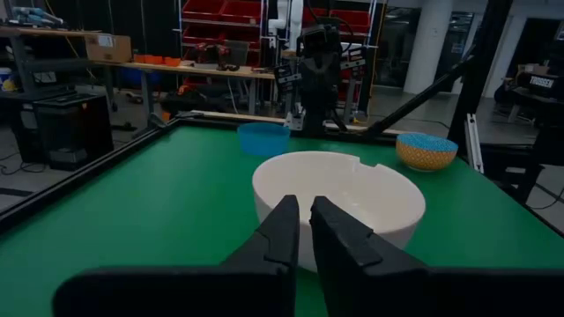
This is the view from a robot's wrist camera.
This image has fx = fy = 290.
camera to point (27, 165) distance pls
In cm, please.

248 centimeters

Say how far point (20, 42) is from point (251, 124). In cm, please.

357 centimeters

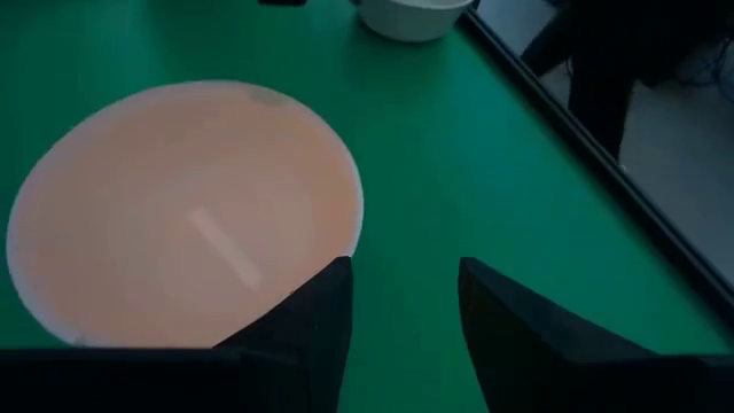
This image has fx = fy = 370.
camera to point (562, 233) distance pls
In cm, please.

35 centimeters

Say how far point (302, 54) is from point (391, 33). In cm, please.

11 centimeters

